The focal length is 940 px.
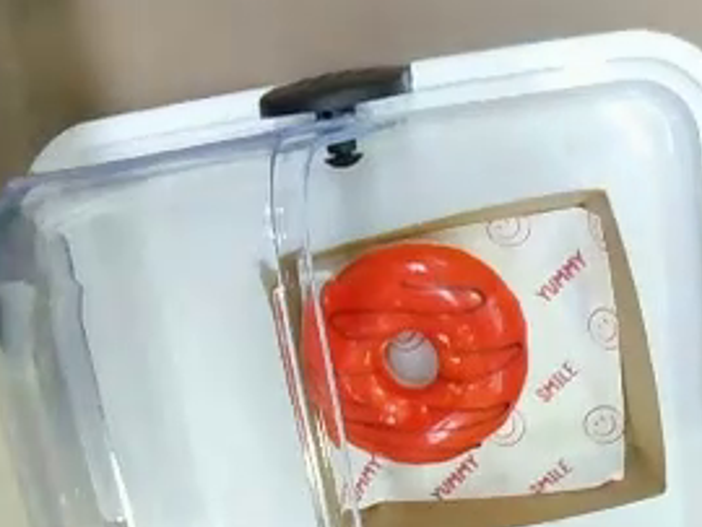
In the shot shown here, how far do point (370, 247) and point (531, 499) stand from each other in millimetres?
128

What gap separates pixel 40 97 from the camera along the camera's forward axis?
16.29 inches

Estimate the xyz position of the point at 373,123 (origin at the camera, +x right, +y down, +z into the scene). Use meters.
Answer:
(0.008, -0.056, 0.370)

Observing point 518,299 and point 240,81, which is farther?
point 240,81

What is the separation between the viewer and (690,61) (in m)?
0.34

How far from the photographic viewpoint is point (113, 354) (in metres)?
0.42

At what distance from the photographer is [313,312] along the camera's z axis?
1.240 ft

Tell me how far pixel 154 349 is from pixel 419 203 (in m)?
0.14

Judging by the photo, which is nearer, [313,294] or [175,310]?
[313,294]

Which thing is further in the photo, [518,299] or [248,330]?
[248,330]

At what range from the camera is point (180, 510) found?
43.6cm

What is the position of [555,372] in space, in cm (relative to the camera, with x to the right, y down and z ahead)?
(8.6, 4.5, 38.7)

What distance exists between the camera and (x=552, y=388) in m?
0.39

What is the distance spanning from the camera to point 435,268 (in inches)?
14.39

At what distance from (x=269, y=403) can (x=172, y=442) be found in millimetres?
53

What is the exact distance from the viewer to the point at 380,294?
0.37 m

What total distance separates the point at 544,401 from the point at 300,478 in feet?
0.39

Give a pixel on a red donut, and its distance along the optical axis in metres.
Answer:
[412,349], 0.373 metres
